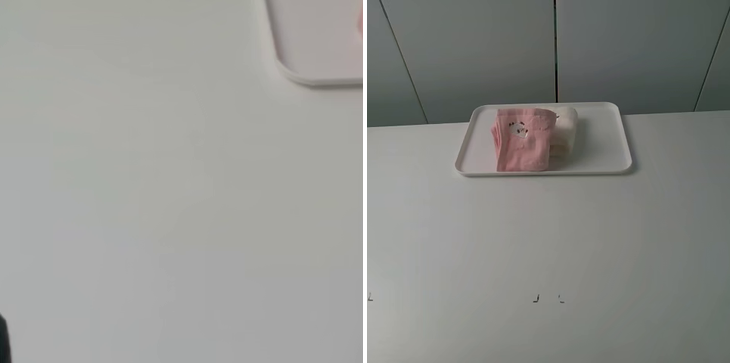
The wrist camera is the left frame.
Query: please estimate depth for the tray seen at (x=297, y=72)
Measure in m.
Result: Approximately 0.379m.
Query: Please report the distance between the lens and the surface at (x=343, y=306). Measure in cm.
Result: Approximately 27.9cm.
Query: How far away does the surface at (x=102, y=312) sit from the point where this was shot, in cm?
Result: Approximately 27.7cm.
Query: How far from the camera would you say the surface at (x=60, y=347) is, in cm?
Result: Approximately 26.6cm.
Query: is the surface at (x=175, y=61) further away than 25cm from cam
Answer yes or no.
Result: Yes.
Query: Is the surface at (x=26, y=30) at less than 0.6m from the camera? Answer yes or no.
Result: Yes.
